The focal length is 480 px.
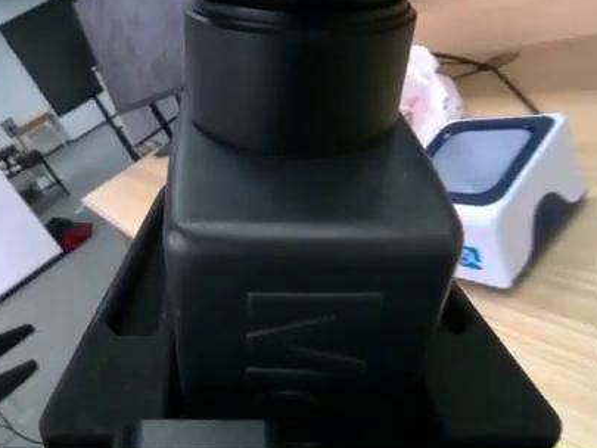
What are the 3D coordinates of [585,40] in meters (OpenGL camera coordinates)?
(0.321, 0.208, -0.581)

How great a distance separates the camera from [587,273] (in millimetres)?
316

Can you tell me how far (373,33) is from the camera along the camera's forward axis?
0.060 metres

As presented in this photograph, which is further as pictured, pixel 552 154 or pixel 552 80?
pixel 552 80

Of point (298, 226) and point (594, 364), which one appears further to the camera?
point (594, 364)

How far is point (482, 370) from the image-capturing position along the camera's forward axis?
0.079 meters

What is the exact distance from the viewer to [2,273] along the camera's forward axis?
3204 millimetres

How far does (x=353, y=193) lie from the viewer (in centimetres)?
6.3

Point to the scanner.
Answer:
[504, 198]

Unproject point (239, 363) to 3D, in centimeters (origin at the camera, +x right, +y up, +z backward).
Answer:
(-0.9, -2.0, -6.8)

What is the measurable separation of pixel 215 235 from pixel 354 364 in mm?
29

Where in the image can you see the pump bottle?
[305,240]

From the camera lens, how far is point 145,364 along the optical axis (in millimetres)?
72

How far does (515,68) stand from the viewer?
1.983 ft

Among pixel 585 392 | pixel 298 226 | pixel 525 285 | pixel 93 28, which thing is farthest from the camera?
pixel 93 28

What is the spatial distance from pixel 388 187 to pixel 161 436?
0.043 metres

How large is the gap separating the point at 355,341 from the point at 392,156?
26mm

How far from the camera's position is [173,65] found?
1001 millimetres

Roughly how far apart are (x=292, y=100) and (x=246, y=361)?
3.6 centimetres
